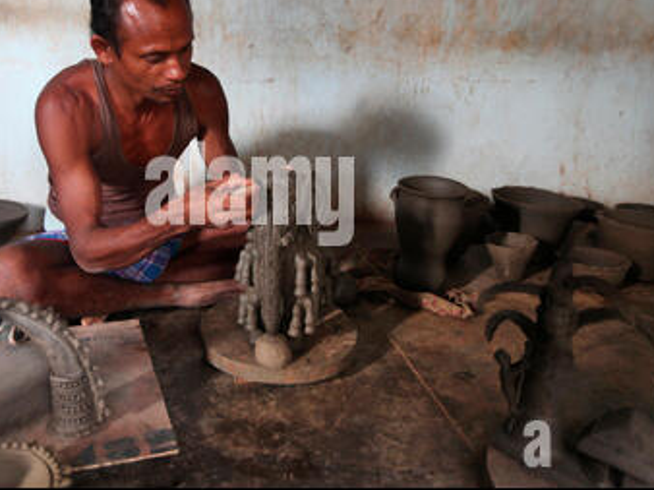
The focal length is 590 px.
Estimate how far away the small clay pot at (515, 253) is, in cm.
317.2
